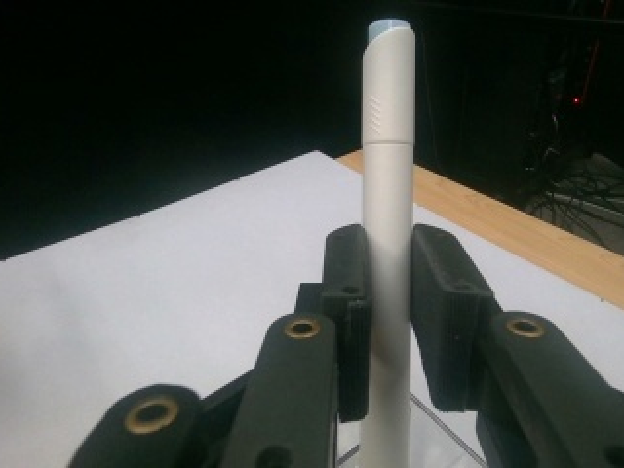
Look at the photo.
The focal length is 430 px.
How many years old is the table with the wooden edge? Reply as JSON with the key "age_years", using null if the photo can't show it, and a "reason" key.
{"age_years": null, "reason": "The photo can't show how old the table is."}
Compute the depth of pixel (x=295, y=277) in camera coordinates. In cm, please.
approximately 38 cm
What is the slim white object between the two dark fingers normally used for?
Writing or drawing
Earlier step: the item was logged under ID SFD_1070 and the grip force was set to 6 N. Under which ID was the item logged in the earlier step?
SFD_1070
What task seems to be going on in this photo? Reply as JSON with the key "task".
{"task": "gripping a white pen and holding it upright"}
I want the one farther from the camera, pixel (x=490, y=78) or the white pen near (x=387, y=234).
pixel (x=490, y=78)
